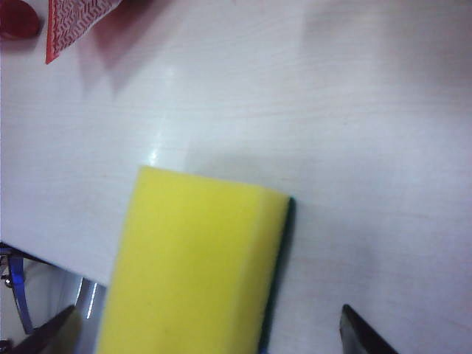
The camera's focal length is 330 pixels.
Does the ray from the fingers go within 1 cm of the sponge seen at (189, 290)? no
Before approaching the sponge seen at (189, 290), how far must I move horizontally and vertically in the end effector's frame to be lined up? left by 1.1 cm; down by 2.1 cm
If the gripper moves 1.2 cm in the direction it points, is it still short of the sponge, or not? yes
